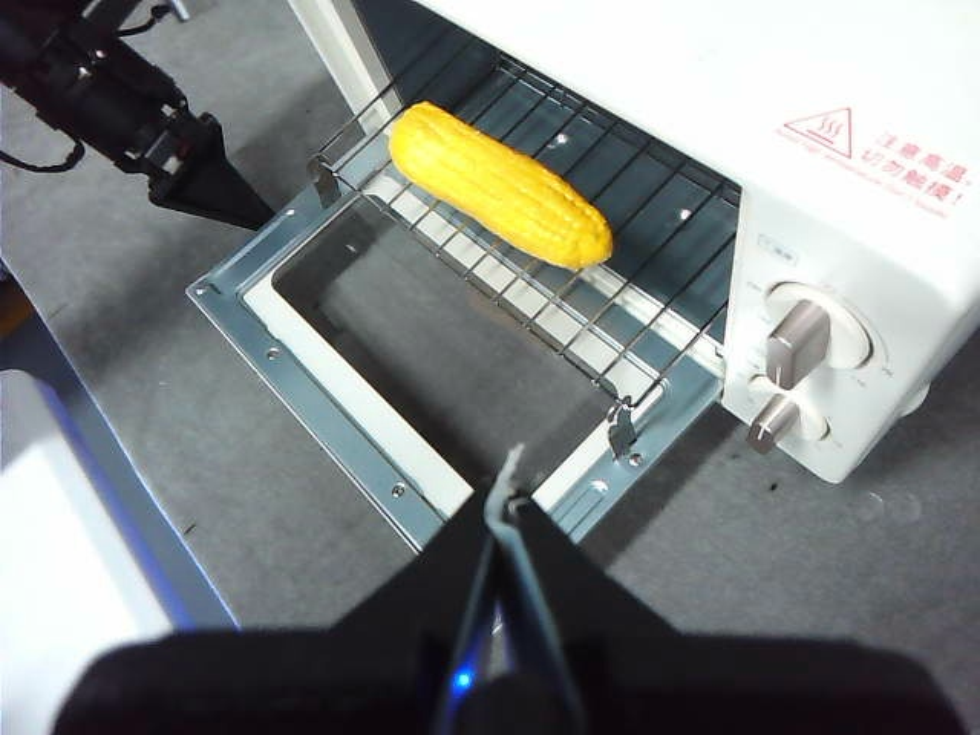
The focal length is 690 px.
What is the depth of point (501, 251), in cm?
43.2
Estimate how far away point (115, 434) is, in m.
0.467
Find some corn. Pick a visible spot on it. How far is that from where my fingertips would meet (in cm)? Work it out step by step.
Where the fingertips would meet: at (501, 498), depth: about 13.4 cm
Corn: at (498, 184), depth: about 33.9 cm
Ahead = object depth - fingertip depth = 33.9 - 13.4 = 20.5 cm
Right of the fingertips: about -0.2 cm
Down from the fingertips: about -11.5 cm
Total distance = sqrt(ahead^2 + right^2 + down^2) = sqrt(20.5^2 + (-0.2)^2 + (-11.5)^2) = 23.5 cm
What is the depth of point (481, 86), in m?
0.477
